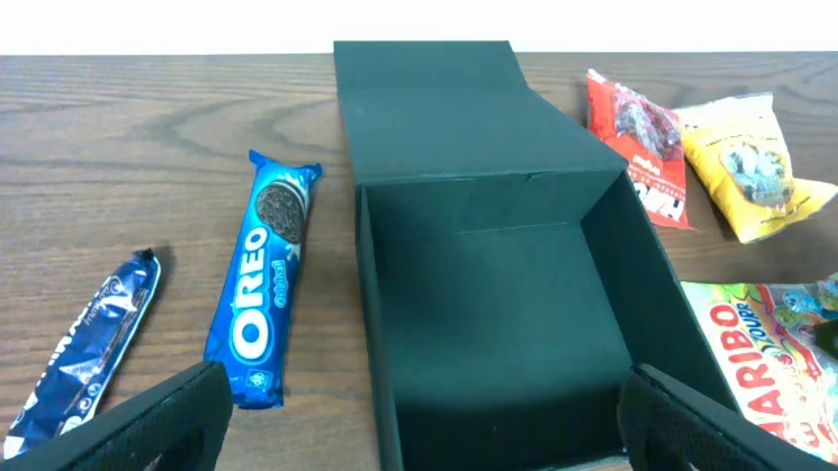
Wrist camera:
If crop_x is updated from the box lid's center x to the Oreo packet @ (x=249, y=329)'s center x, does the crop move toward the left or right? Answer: Left.
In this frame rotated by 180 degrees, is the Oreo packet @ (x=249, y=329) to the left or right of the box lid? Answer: Right.
